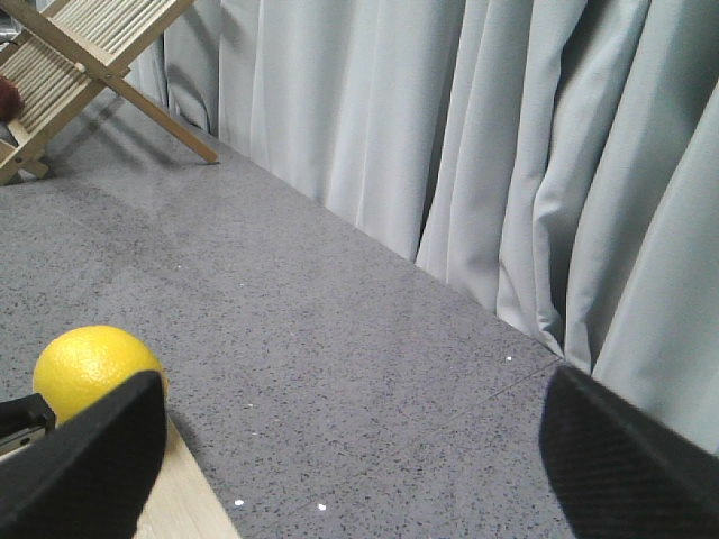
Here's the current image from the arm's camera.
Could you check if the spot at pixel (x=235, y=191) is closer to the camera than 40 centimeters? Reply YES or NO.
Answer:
NO
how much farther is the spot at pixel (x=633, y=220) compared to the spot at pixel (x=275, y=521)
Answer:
9.8 centimeters
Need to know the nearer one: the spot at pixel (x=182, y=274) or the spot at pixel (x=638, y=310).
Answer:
the spot at pixel (x=638, y=310)
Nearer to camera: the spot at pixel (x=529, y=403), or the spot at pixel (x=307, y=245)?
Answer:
the spot at pixel (x=529, y=403)
